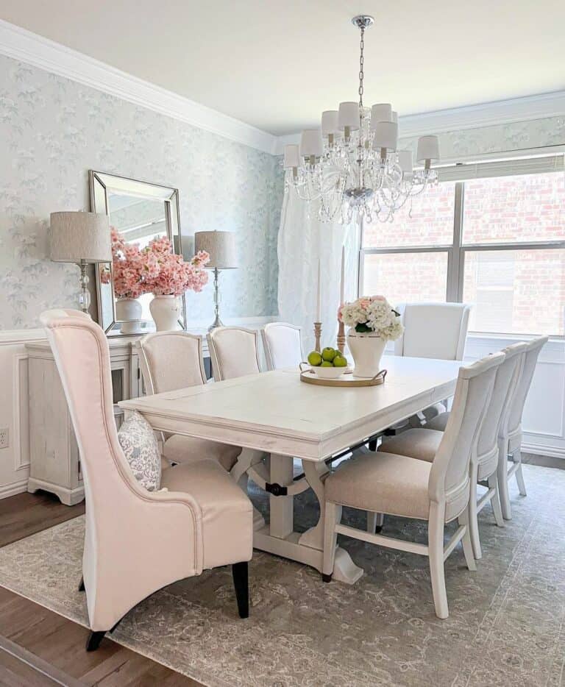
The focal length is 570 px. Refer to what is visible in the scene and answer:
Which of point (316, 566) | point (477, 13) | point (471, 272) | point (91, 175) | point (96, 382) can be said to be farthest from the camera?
point (471, 272)

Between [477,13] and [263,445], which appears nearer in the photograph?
[263,445]

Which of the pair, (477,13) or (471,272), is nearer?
(477,13)

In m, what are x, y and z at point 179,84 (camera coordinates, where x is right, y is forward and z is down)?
(-0.71, 3.91, -1.78)

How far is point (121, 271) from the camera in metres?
3.66

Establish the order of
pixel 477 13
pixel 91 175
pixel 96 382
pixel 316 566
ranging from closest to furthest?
pixel 96 382 → pixel 316 566 → pixel 477 13 → pixel 91 175

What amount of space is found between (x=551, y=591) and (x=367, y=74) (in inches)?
123

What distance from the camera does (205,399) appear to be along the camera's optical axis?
2.41 metres

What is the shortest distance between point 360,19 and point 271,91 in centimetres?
123

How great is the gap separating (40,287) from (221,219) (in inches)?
71.9

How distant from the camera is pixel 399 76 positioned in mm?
3701

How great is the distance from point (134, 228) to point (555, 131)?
3088 millimetres

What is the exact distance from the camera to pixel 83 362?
5.37 ft

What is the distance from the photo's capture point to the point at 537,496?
132 inches

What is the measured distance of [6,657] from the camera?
183cm

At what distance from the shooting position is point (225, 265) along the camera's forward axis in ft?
14.2

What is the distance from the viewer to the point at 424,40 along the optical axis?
3156 mm

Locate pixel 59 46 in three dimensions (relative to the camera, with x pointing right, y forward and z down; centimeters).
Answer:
(-129, 328, -172)

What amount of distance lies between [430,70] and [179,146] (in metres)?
1.86

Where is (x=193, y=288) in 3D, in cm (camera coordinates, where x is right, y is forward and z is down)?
(-61, 392, -38)

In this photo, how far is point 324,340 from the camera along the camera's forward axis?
512 cm

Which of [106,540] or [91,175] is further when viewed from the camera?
[91,175]

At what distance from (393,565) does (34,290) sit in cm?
247
